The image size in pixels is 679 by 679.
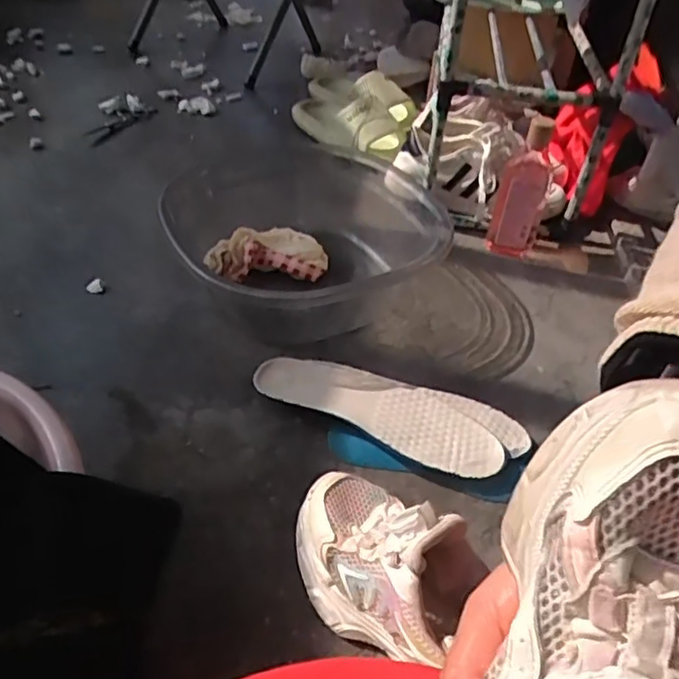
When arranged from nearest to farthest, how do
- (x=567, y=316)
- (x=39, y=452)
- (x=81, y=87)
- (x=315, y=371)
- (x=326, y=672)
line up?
1. (x=326, y=672)
2. (x=39, y=452)
3. (x=315, y=371)
4. (x=567, y=316)
5. (x=81, y=87)

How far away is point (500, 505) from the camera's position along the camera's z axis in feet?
1.740

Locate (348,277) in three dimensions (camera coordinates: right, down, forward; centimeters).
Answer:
(1.1, -7.7, 76.1)

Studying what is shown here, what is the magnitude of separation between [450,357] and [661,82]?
0.595 m

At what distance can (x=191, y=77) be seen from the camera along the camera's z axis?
3.891 ft

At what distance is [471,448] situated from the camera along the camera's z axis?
1.812 ft

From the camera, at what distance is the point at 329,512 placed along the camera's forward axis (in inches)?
18.33

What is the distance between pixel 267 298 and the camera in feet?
1.843

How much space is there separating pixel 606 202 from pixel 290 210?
1.435ft

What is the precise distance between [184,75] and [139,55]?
0.087m

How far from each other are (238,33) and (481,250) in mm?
877

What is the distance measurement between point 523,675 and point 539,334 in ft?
1.797

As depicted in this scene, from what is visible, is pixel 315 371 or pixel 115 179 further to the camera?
pixel 115 179

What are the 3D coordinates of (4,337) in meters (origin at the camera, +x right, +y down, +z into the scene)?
(-0.340, -0.002, 0.623)

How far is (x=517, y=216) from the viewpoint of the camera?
77.0cm

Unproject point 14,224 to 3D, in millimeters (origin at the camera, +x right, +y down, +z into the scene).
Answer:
(-402, -142, 760)

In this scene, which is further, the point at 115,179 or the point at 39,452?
the point at 115,179

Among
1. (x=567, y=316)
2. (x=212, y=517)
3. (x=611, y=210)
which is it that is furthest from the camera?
(x=611, y=210)

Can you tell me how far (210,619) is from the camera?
45.1 centimetres

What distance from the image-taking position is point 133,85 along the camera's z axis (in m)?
1.186

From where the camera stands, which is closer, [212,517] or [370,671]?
[370,671]

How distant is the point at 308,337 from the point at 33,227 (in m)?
0.379

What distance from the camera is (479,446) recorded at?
554 millimetres
